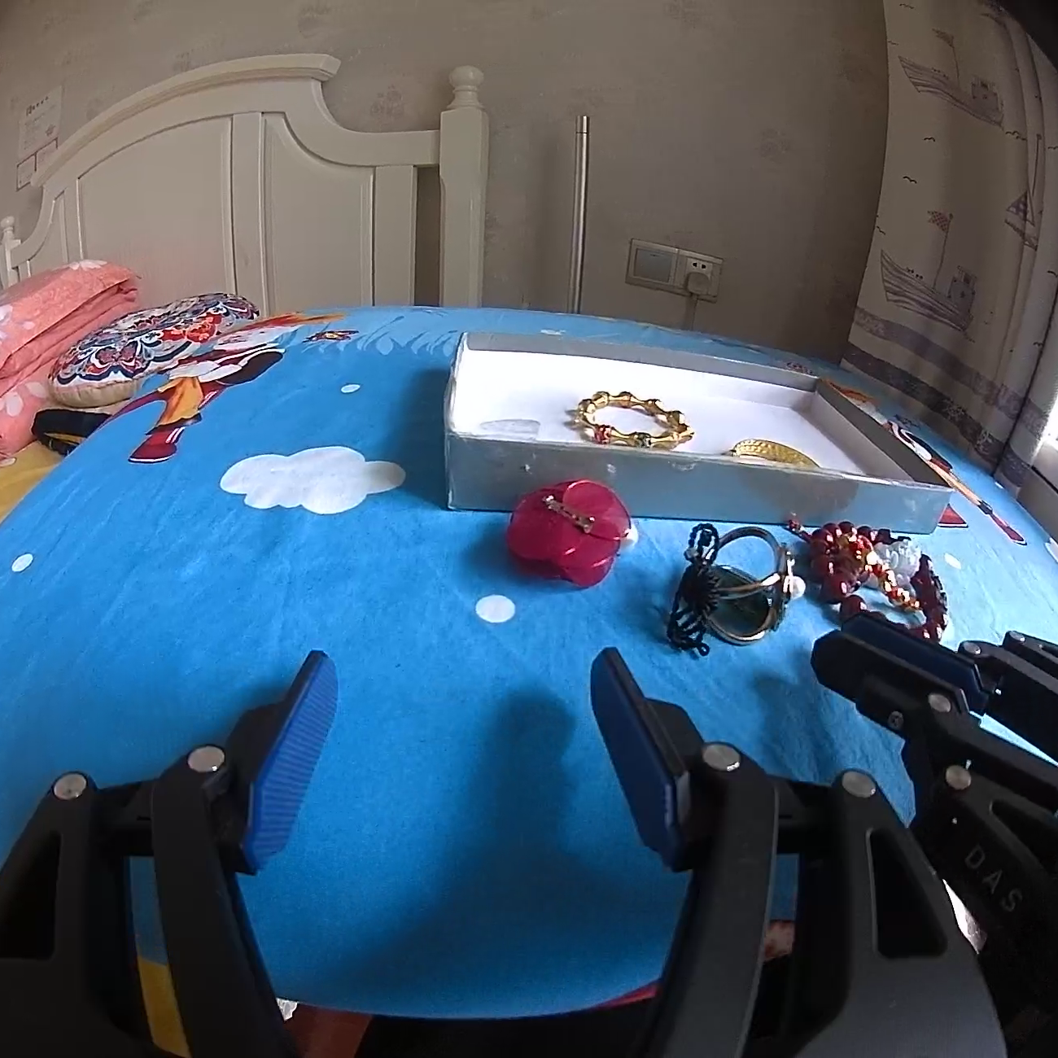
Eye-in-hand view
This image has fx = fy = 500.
Q: Work out how far the blue bedspread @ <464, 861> is from the camera's viewpoint. Round it.
A: about 4 inches
Q: Could a parallel gripper set to 2.7 inches close around the red brooch @ <568, 531>? Reply YES or NO.
A: YES
